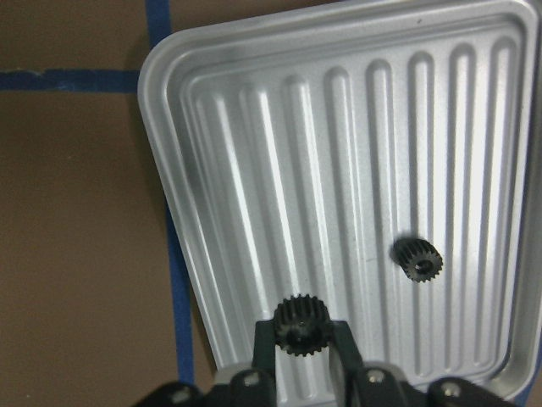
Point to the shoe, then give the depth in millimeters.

I can't see the shoe here.

Report the depth value at the black toothed bearing gear seen at (x=301, y=320).

The black toothed bearing gear seen at (x=301, y=320) sits about 144 mm away.

If I'm looking through this camera, how far away is the ridged silver tray seen at (x=255, y=170)?

That's 198 mm.

